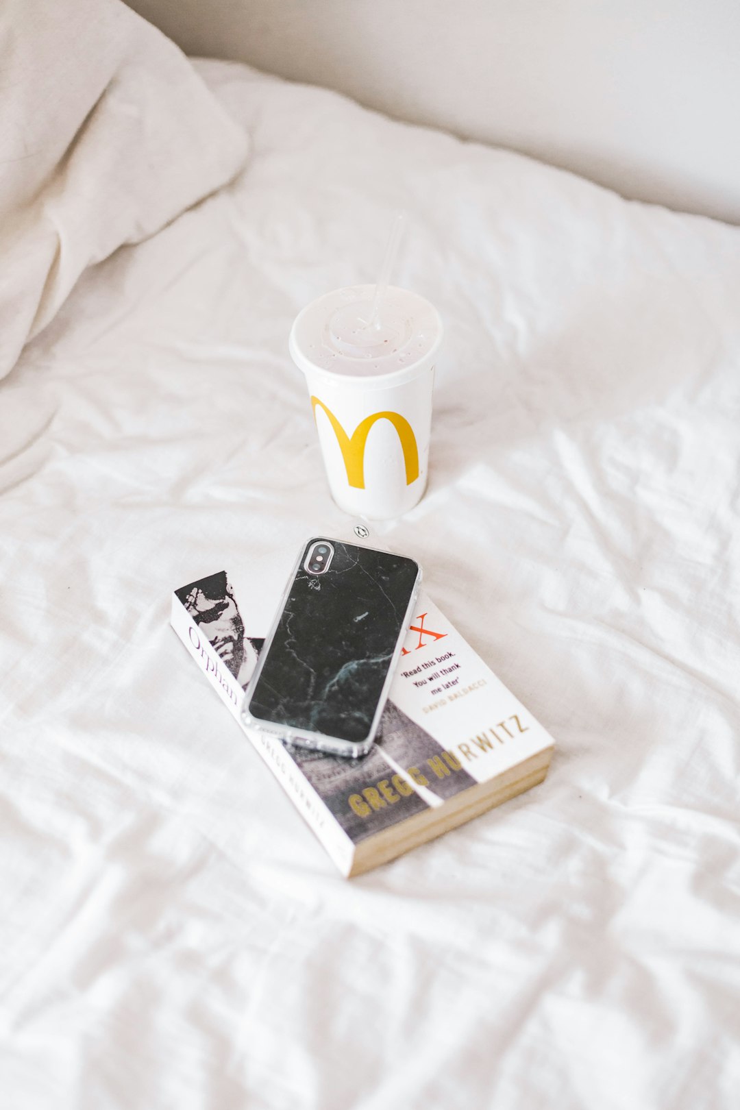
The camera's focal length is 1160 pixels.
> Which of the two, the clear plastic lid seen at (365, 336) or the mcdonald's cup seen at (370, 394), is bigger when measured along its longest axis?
The mcdonald's cup.
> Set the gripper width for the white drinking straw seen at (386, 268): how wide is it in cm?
About 0.7 centimeters.
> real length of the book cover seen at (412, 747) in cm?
About 21.1 centimeters.
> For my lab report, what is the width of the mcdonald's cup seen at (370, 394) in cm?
About 7.5 centimeters.
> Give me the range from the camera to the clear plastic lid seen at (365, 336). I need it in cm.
About 71.9 centimeters.
